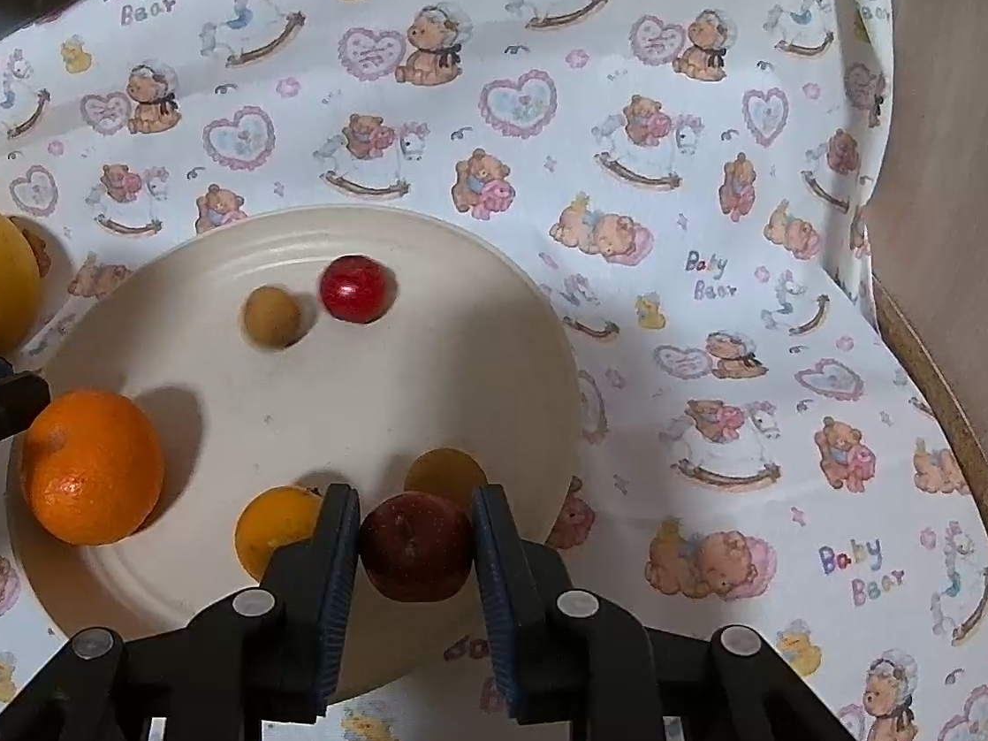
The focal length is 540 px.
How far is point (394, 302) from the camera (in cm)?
20.7
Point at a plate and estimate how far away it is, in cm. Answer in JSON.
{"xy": [467, 363], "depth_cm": 18.4}
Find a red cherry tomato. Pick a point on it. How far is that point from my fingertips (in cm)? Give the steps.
Where the fingertips would meet: pixel (419, 509), depth ≈ 12.9 cm
Red cherry tomato: pixel (353, 287), depth ≈ 19.7 cm
Ahead = object depth − fingertip depth = 19.7 − 12.9 = 6.8 cm
Right of the fingertips ≈ -2.4 cm
Down from the fingertips ≈ -6.3 cm
Straight-line distance = √(ahead² + right² + down²) = √(6.8² + (-2.4)² + (-6.3)²) = 9.6 cm
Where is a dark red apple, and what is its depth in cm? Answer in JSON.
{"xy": [417, 538], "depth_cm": 10.4}
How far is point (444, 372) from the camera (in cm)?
18.5
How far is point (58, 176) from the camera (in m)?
0.24
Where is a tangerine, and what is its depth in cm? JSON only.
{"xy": [94, 459], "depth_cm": 13.4}
